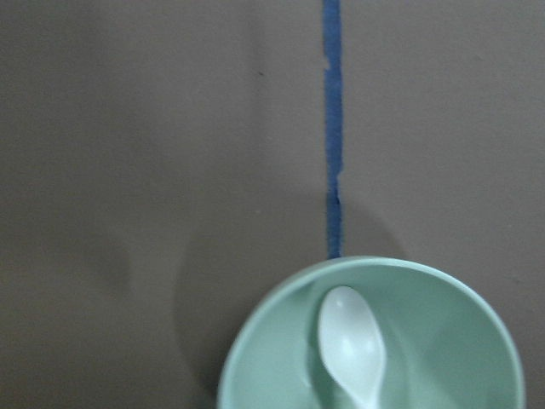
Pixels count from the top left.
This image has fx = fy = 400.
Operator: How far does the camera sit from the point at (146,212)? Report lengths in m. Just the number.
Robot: 0.208
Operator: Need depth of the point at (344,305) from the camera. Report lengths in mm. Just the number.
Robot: 215
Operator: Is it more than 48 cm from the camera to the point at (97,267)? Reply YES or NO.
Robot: NO
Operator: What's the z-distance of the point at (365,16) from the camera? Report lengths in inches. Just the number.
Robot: 8.0
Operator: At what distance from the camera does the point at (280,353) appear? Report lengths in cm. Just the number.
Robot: 21.4
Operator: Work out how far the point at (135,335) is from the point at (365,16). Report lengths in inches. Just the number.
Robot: 8.2
